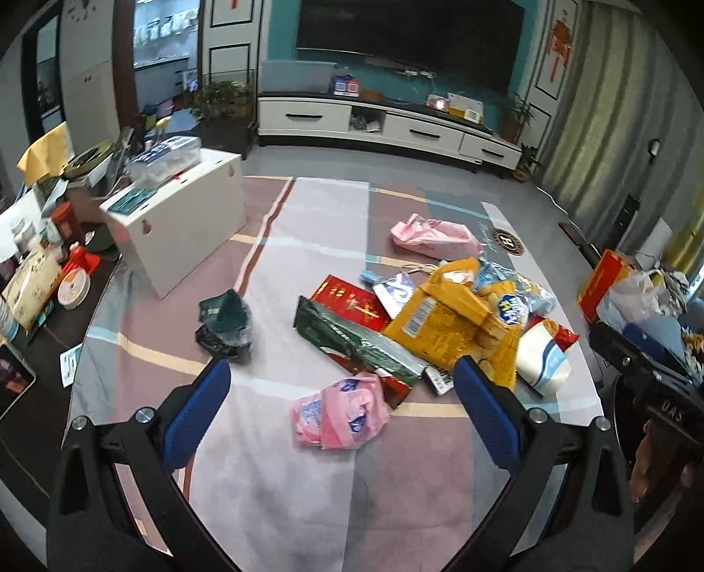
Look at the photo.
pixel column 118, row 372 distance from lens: 20.7 cm
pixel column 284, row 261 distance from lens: 35.6 cm
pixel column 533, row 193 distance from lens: 190.6 cm
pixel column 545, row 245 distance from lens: 132.3 cm
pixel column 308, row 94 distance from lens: 143.8 cm
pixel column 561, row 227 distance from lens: 156.6 cm
